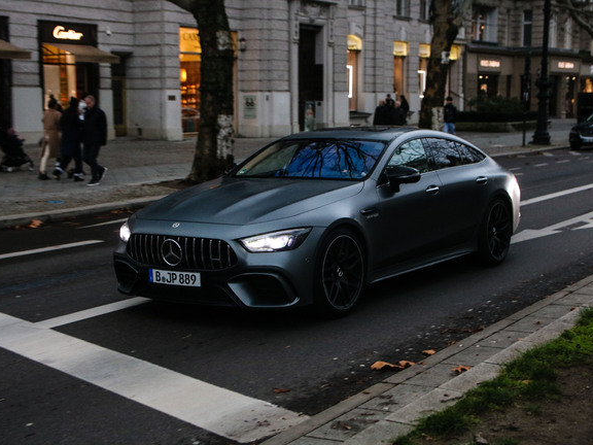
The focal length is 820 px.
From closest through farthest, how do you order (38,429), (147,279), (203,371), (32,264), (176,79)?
(38,429), (203,371), (147,279), (32,264), (176,79)

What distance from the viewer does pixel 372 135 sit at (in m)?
7.85

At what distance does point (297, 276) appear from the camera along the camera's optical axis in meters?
6.20

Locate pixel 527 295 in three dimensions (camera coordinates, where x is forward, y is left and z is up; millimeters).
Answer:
(7753, -2187, -687)

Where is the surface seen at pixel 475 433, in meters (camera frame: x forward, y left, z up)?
(3.87, -0.84, -0.99)

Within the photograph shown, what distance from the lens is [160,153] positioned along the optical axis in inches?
1002

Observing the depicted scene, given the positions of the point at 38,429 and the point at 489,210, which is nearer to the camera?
the point at 38,429

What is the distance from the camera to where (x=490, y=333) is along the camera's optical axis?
19.3ft

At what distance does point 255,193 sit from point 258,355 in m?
1.58

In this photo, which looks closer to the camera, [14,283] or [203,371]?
[203,371]

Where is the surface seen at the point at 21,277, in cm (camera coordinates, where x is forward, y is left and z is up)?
(852, 285, -57)

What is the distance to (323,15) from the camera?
122ft

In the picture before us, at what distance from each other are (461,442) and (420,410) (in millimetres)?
446

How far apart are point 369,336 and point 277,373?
1.13 meters

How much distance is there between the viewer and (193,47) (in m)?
32.7

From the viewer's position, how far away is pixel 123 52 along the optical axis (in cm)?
3084

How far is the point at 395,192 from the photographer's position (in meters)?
7.34

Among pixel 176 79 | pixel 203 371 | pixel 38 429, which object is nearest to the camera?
pixel 38 429

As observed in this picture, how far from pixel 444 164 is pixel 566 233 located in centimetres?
384

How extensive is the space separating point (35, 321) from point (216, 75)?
1065 centimetres

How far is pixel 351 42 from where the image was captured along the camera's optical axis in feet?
140

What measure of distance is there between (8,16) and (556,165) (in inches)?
697

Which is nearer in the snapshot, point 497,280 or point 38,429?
point 38,429
